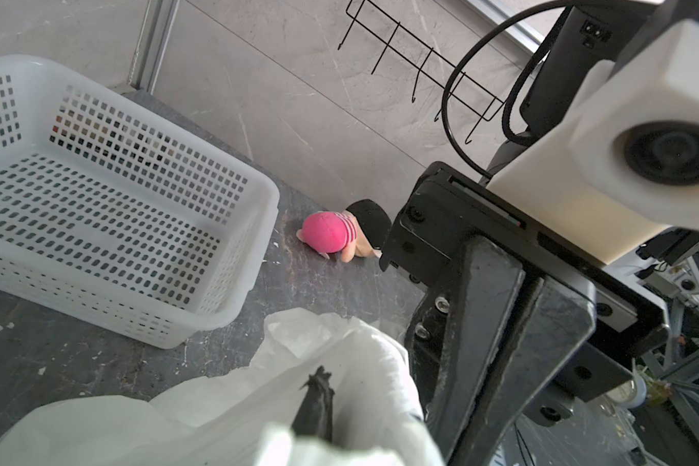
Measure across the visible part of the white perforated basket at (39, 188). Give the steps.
Actual size ~ 25.9 cm
Opposite edges: (19, 296), (96, 83)
Size in the image = sqrt((96 - 19)**2 + (296 - 83)**2) = 226 px
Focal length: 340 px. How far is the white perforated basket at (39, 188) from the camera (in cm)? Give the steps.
Depth = focal length * actual size / size in the image = 340 * 25.9 / 226 = 39.0 cm
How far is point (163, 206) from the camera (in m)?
0.49
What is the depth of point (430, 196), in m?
0.13
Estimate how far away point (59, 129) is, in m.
0.45
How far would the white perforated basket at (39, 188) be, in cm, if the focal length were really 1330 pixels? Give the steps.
Depth = focal length * actual size / size in the image = 1330 * 25.9 / 226 = 152.4 cm
